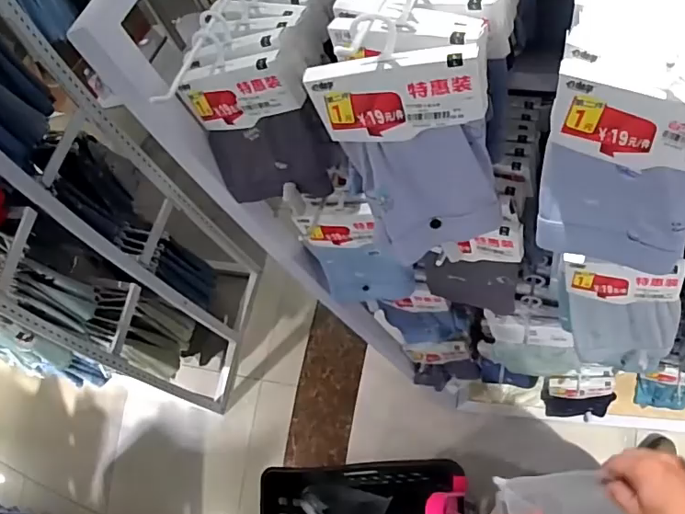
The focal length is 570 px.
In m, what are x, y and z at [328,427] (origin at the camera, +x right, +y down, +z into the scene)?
(-0.064, 0.526, 1.748)

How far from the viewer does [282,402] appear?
190.2 cm

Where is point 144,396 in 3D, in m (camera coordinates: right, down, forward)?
(-0.850, 0.512, 2.174)

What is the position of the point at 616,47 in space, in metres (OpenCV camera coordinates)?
(0.162, -0.140, 0.314)

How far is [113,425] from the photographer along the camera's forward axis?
7.234ft

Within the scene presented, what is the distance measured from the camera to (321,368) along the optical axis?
1.86m

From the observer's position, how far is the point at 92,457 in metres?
2.22

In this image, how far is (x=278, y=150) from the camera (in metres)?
0.54

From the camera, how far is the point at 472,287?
696mm

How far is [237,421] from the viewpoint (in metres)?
1.91

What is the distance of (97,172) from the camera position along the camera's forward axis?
1.44 m

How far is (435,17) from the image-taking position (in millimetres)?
390
